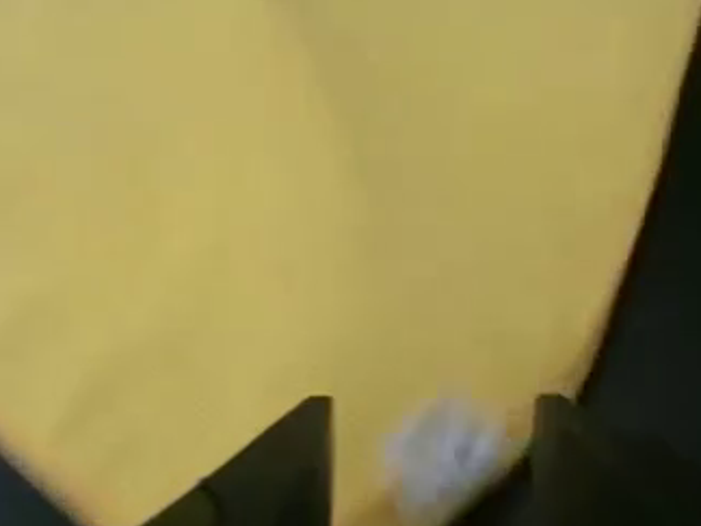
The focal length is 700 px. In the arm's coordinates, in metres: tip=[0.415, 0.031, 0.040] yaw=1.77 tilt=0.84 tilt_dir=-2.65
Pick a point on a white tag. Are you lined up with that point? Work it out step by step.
White tag: at (438, 451)
Going straight down, the gripper lands at: (483, 484)
Error right in the image ≈ -0.010 m
Error up in the image ≈ 0.007 m
Image right, in the arm's axes = (cos(yaw), sin(yaw)) = (cos(1.77), sin(1.77)) = (-0.198, 0.980)
Image up, in the arm's axes = (-sin(yaw), cos(yaw)) = (-0.980, -0.198)
Move = error right × image right + error up × image up = -0.010 × (-0.198, 0.980) + 0.007 × (-0.980, -0.198) = (-0.005, -0.011) m
Goal = tip + move = (0.415, 0.031) + (-0.005, -0.011) = (0.410, 0.020) m
Length of the move = √((-0.005)² + (-0.011)²) = 0.012 m
Lined up (within 0.02 m)? 0.012 < 0.02, so yes
